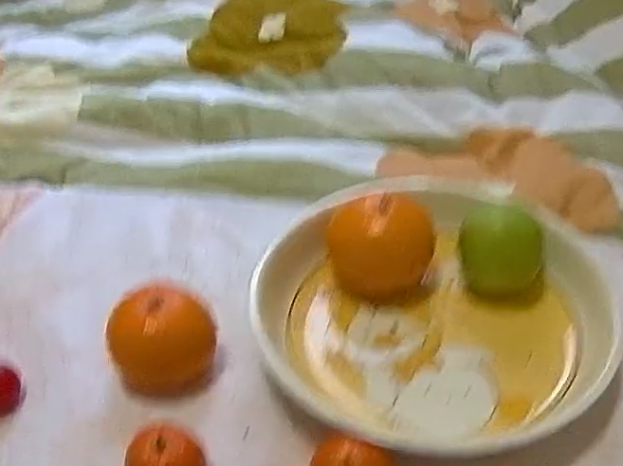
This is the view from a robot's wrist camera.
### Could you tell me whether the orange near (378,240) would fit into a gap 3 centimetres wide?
no

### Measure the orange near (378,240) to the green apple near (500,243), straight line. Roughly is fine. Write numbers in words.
seven centimetres

